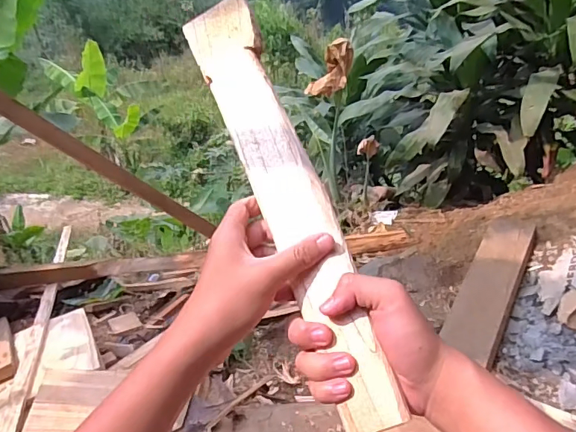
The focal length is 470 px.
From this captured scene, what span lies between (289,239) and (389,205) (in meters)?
1.665

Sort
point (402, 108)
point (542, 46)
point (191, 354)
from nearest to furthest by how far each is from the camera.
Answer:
point (191, 354) → point (542, 46) → point (402, 108)

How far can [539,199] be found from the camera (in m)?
1.553

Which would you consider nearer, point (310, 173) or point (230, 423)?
point (310, 173)

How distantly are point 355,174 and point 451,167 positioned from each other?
70.9 centimetres

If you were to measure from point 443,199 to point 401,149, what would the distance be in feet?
1.222

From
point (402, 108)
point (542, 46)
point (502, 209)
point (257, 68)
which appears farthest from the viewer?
point (402, 108)

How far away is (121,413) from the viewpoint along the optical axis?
0.997 feet

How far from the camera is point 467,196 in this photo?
2.115 metres

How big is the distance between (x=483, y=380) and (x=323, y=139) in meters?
1.618

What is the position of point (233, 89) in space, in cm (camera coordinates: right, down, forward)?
(-5.2, -12.0, 44.4)

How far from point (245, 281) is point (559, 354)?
36.56 inches

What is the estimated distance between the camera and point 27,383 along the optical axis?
1055 millimetres

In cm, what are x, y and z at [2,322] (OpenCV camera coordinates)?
(-79.9, 29.8, 134.0)

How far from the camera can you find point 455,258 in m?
1.349

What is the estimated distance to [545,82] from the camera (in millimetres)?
1618

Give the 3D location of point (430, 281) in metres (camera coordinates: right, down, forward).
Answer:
(0.390, 0.180, 1.270)

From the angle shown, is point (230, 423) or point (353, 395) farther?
point (230, 423)

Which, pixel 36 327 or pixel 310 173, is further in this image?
pixel 36 327

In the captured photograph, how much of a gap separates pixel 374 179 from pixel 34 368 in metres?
2.113

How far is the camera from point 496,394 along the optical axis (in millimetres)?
317

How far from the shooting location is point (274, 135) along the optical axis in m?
0.416

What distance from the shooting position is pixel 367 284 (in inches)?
13.32
